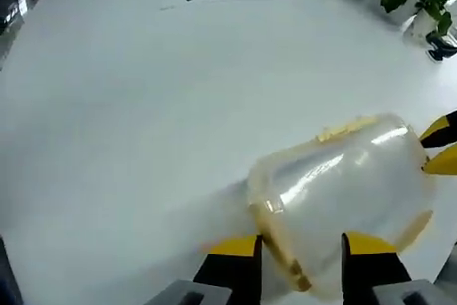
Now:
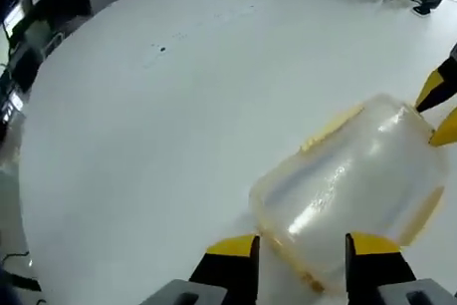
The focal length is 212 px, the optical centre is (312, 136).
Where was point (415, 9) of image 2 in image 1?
[430, 52]
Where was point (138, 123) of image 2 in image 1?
[139, 62]
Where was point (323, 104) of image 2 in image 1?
[328, 108]
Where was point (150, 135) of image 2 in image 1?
[148, 78]
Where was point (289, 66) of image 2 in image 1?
[305, 62]
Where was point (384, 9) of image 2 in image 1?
[403, 42]
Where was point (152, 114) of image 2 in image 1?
[157, 58]
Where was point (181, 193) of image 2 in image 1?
[162, 150]
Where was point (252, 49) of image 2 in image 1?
[275, 33]
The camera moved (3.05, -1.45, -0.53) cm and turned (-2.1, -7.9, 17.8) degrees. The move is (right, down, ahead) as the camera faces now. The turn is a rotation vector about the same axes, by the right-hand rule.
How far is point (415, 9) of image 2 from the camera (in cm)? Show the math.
Same point in image 1: (430, 52)
Lens distortion: too large to triangulate
Depth by eye ≈ 55.2 cm
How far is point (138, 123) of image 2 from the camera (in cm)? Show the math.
Same point in image 1: (139, 62)
Lens distortion: too large to triangulate
Depth by eye ≈ 21.8 cm
